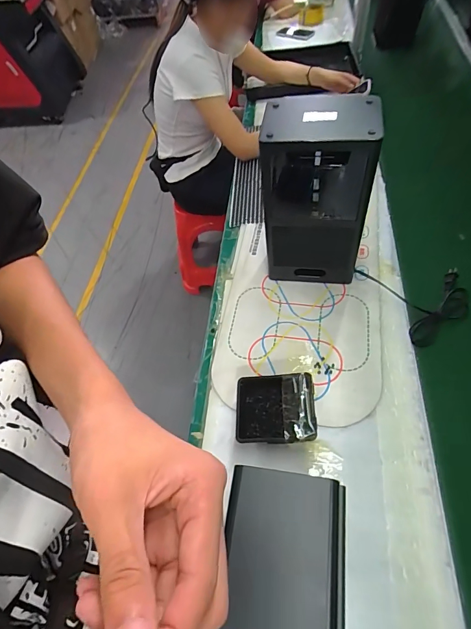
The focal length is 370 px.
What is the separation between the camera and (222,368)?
768 mm

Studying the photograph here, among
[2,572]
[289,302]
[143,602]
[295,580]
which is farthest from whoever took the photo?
[289,302]

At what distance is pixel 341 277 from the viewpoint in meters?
0.832

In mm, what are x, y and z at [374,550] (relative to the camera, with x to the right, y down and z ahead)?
(213, 362, 566)

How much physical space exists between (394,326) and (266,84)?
3.339ft

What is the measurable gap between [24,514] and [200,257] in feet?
5.911

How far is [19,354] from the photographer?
0.269 metres

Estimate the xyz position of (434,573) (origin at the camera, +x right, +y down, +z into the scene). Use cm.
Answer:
(29.1, 37.8, 53.8)

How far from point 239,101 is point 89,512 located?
2.481 metres

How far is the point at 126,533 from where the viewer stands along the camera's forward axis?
15.9 cm

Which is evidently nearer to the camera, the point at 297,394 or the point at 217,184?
the point at 297,394

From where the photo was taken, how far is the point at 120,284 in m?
2.119

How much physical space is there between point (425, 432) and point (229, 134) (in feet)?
3.389

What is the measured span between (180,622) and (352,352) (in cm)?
66.2

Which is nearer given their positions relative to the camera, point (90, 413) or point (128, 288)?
point (90, 413)

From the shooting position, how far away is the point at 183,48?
103.2 cm

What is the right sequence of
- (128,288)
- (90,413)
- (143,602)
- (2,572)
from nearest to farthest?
(143,602), (90,413), (2,572), (128,288)

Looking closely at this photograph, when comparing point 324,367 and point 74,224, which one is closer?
point 324,367

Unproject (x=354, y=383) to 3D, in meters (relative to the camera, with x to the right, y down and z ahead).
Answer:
(0.232, 0.134, 0.716)

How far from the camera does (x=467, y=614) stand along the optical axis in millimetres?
507

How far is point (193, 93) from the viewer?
1042mm

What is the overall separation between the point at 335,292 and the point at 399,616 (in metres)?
0.576

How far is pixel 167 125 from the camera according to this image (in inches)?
48.99
